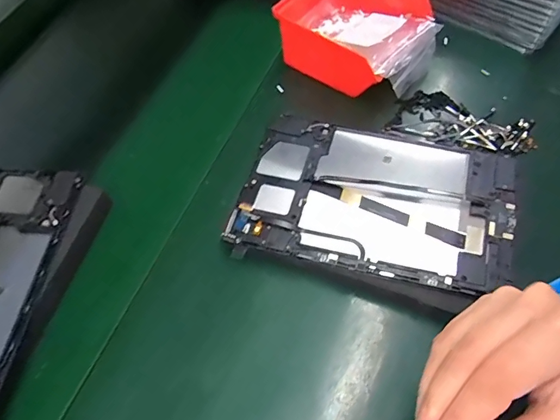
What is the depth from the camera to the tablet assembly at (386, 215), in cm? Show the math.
Edge pixels: (240, 190), (514, 243)
Actual span across the line of sight ≈ 25.2 cm
Span in the image = √((514 − 240)² + (243 − 190)²) = 279 px
Focal length ≈ 430 px
Distance = focal length × actual span ÷ span in the image = 430 × 25.2 ÷ 279 = 38.8 cm
